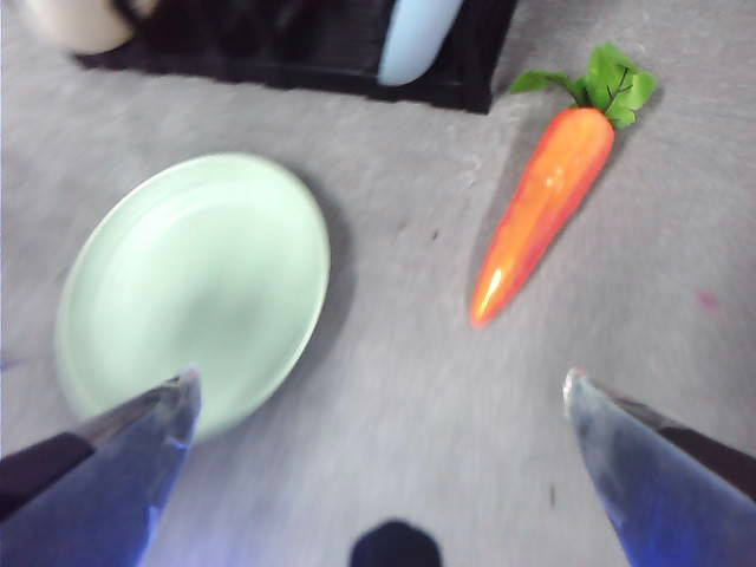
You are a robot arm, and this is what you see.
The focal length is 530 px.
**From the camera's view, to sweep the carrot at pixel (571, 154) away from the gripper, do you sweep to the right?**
yes

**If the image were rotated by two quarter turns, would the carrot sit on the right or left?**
left

